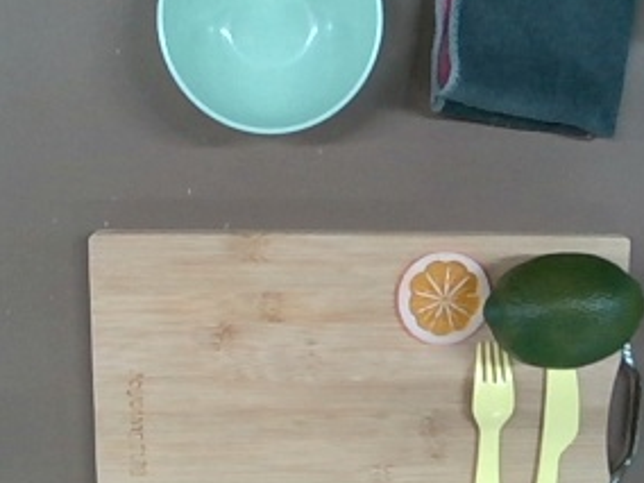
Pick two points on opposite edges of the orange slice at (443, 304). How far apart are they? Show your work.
Real span ~ 5.7 cm
Opposite edges: (443, 252), (443, 343)
Span in the image = 343 - 252 = 91 px
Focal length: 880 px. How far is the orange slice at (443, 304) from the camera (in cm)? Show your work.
Distance = focal length * real span / span in the image = 880 * 5.7 / 91 = 55.1 cm
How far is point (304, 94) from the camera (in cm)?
50.4
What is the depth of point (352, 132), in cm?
53.5
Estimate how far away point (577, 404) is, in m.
0.553
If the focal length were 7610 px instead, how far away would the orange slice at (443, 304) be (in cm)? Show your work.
Distance = focal length * real span / span in the image = 7610 * 5.7 / 91 = 476.7 cm
